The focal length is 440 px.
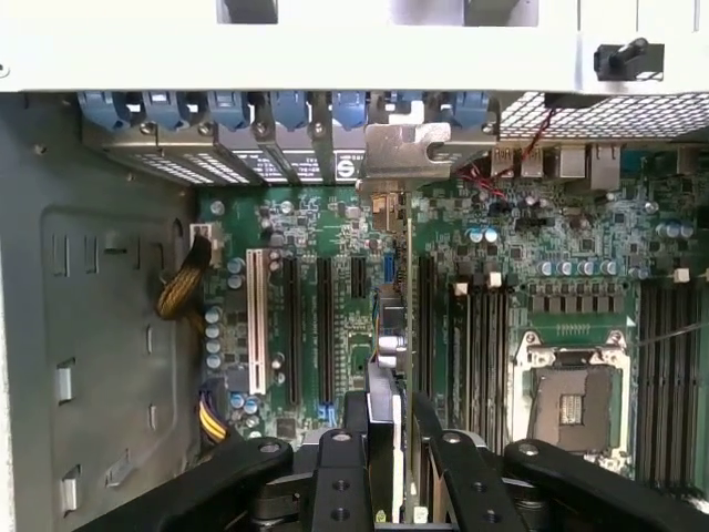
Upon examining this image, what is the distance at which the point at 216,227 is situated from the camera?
0.839 feet

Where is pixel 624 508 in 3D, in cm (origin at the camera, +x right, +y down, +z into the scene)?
(5.0, 4.3, 7.9)

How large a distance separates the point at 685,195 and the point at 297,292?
0.252 metres

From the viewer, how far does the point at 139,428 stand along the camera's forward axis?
19.9 cm

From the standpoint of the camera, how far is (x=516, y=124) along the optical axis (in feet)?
0.671

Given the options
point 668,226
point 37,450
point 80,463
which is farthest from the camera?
point 668,226

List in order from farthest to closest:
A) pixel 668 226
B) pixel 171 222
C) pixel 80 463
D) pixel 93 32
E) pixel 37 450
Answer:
pixel 668 226 → pixel 171 222 → pixel 80 463 → pixel 37 450 → pixel 93 32

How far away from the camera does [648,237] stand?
0.273 m

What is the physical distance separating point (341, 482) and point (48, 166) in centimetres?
13.2

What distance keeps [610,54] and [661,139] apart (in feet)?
0.499

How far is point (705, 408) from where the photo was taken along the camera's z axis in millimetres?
280

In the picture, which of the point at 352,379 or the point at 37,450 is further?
the point at 352,379

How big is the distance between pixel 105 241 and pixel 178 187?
81 millimetres

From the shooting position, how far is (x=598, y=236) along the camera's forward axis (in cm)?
27.2

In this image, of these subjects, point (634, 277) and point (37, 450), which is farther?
point (634, 277)

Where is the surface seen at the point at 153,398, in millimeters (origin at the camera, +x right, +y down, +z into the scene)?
(-98, 63, 213)

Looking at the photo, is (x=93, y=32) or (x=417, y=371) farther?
(x=417, y=371)

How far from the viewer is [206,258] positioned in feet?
0.693

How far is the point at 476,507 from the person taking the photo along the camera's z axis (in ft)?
0.248

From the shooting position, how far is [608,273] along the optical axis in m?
0.266

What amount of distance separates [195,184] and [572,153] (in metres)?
0.214

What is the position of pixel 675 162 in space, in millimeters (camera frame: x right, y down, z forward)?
(192, -65, 257)

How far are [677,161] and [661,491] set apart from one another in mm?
207
